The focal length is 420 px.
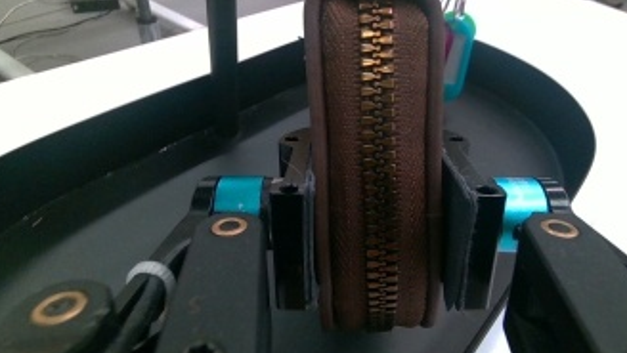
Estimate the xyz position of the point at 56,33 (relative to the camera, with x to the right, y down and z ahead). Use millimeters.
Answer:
(-987, -552, 1615)

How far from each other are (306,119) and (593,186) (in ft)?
0.495

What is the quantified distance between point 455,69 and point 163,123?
151 mm

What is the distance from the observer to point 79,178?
173 mm

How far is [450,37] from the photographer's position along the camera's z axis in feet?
0.673

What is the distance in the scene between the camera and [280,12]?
1.185 feet

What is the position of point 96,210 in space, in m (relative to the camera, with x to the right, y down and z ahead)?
(-0.087, 0.014, 0.171)

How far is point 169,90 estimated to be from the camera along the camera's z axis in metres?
0.181

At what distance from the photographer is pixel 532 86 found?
22.3 cm

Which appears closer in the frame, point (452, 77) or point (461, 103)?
point (452, 77)

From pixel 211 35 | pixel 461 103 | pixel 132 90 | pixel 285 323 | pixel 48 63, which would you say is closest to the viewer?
pixel 285 323

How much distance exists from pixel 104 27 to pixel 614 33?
179.3cm

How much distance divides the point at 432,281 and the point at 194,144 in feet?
0.468

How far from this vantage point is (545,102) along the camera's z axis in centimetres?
21.6

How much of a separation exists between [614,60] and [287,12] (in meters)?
0.268

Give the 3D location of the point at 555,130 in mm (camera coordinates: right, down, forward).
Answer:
(128, -24, 212)

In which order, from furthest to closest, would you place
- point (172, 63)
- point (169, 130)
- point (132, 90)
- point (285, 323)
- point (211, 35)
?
1. point (172, 63)
2. point (132, 90)
3. point (169, 130)
4. point (211, 35)
5. point (285, 323)

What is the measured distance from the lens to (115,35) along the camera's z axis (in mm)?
1635

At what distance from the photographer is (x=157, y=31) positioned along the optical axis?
104.1cm

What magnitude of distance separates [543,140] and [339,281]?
178 millimetres

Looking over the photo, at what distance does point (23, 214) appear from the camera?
0.162 meters

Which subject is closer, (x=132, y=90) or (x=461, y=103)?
(x=461, y=103)

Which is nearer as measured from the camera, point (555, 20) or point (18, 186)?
point (18, 186)
